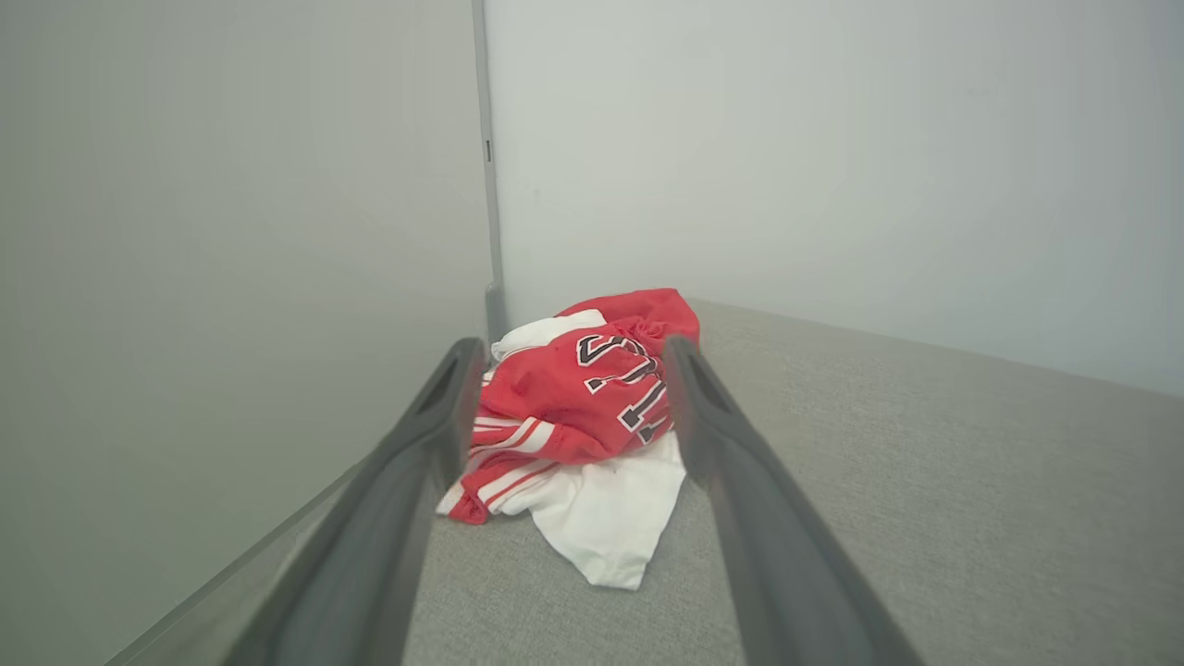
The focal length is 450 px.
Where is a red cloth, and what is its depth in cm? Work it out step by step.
Position in the image: (573, 408)
Edges: (539, 347), (594, 461)
Span in pixels = √((594 − 539)² + (461 − 347)²) = 127 px
Actual span ≈ 8.9 cm
Distance = focal length × actual span / span in pixels = 450 × 8.9 / 127 = 31.5 cm
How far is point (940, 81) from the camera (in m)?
0.509
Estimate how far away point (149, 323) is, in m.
0.440
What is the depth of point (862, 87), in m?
0.549
